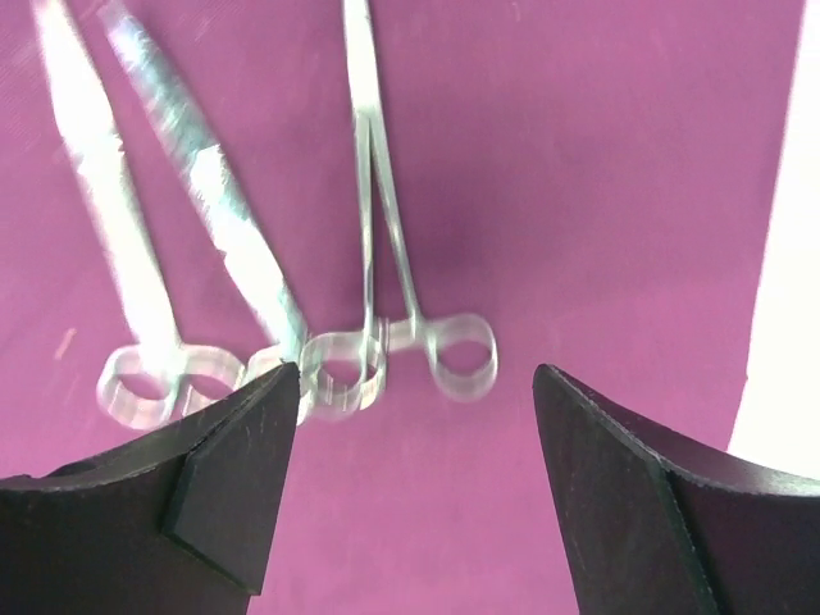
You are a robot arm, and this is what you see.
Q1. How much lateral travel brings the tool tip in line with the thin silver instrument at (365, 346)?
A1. left by 0.7 inches

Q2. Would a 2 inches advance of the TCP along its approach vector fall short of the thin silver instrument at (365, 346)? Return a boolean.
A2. false

